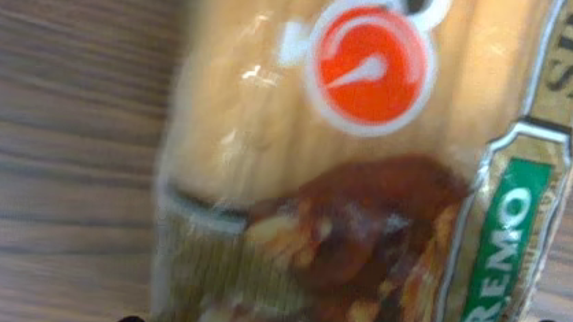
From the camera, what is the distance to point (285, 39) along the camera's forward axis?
7.2cm

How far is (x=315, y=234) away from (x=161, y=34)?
2.07 inches

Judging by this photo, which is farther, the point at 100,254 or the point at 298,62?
the point at 100,254

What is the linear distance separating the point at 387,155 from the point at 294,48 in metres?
0.024

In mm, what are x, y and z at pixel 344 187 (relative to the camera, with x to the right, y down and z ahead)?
(10, 4, 75)

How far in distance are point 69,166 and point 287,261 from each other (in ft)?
0.171

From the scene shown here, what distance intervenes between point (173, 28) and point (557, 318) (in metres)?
0.138

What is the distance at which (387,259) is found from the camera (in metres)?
0.076

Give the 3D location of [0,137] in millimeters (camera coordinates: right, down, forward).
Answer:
(-55, -4, 94)

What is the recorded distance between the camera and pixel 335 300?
0.249ft

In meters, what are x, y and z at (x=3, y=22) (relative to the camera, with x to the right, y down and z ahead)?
(-0.052, -0.026, 0.090)

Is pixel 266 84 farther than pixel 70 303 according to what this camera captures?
No

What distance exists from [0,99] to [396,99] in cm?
7.5

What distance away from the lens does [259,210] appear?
0.245ft

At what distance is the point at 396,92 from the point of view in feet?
0.244

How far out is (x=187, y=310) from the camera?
0.079 metres

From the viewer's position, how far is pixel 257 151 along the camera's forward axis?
7.4cm

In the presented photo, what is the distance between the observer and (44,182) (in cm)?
9.7

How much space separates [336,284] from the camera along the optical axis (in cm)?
7.5
